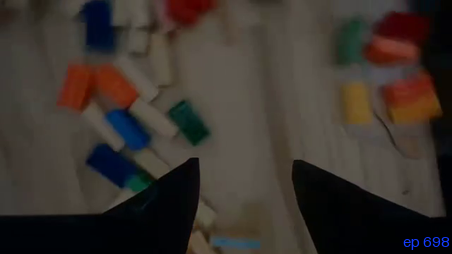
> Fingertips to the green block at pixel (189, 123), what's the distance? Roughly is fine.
23 cm
